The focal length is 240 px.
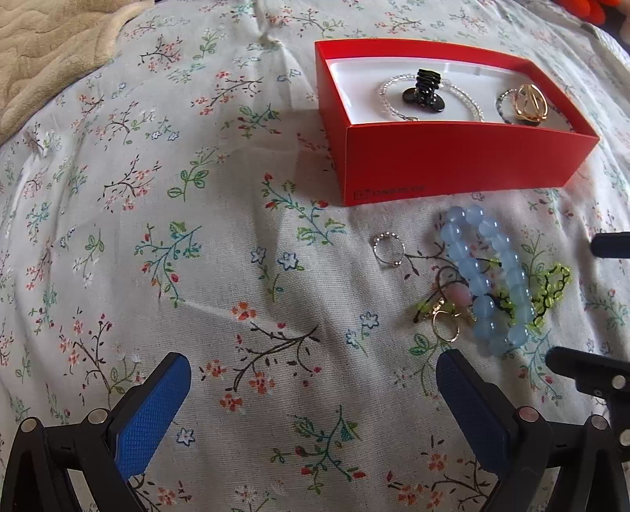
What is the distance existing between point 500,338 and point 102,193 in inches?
11.02

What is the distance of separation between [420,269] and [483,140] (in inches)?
2.96

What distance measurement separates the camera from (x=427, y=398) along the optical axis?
0.117 metres

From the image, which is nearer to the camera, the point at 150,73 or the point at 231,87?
the point at 231,87

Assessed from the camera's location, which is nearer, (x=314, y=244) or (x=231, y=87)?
(x=314, y=244)

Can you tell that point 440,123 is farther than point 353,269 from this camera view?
No

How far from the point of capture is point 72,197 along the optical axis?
18.1cm

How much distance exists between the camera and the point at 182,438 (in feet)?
0.369

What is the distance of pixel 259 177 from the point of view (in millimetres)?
159

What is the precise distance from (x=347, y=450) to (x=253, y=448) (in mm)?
43

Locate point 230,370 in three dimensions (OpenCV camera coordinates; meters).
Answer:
(-0.040, 0.050, 0.125)

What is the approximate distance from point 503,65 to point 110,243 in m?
0.316

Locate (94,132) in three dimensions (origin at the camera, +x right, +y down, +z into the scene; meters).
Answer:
(-0.230, -0.138, 0.209)

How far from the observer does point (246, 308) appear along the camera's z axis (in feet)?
0.448

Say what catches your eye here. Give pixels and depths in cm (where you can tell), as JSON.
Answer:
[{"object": "beige quilted blanket", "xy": [51, 51]}, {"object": "floral-print white bedspread", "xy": [197, 236], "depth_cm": 14.9}, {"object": "open red rectangular cardboard box", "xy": [445, 158], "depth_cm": 12.7}, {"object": "charm", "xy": [446, 325], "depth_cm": 13.1}]

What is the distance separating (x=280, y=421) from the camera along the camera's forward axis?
0.381ft

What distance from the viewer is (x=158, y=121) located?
0.629 feet

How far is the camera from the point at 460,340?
0.128 metres
